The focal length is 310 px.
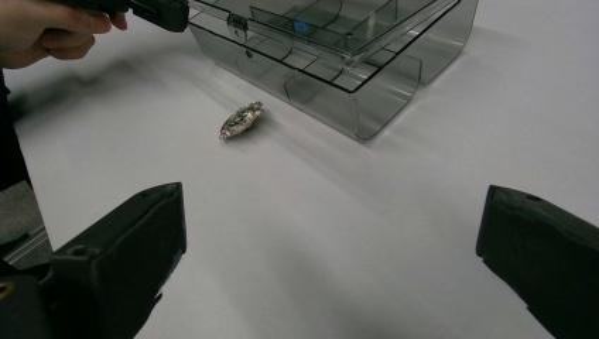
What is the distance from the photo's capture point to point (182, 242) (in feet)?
0.264

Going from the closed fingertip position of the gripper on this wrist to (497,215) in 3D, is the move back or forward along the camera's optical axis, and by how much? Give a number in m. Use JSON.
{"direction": "back", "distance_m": 0.035}

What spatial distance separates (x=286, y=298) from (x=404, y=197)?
0.260 ft

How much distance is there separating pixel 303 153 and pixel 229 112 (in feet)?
0.262

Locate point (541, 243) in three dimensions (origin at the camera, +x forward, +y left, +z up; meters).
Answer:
(0.067, -0.054, -0.016)

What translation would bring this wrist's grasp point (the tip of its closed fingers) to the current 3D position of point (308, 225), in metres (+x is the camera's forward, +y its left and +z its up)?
(0.053, 0.004, -0.024)

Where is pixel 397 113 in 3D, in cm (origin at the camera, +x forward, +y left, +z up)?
(19.8, -6.4, 3.6)

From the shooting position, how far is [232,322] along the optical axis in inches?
5.68

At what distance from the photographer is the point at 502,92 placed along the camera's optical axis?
189mm

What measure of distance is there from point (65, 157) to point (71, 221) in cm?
7.8

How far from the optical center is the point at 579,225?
0.064 metres

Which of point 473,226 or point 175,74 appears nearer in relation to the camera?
point 473,226

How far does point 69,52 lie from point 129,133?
0.105 meters

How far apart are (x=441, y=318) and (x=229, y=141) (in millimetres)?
165

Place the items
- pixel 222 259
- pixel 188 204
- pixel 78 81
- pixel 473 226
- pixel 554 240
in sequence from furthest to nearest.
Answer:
pixel 78 81, pixel 188 204, pixel 222 259, pixel 473 226, pixel 554 240

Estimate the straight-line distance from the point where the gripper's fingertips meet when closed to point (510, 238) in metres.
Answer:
0.058

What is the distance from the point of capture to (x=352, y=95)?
0.152 metres

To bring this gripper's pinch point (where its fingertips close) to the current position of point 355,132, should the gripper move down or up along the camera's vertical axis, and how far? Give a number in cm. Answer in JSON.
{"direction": "up", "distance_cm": 2.8}

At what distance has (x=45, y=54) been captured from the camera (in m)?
0.279

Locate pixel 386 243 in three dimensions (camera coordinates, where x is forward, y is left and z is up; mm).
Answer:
(149, -43, -36)

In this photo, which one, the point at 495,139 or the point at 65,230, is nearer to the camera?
the point at 495,139

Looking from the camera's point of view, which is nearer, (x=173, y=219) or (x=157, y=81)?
(x=173, y=219)

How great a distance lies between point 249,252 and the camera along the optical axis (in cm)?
16.4

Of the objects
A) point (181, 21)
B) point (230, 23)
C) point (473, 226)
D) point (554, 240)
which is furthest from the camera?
point (230, 23)

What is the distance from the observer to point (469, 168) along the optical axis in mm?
163

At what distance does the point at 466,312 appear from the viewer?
0.124 metres

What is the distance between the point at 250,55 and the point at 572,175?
7.56 inches
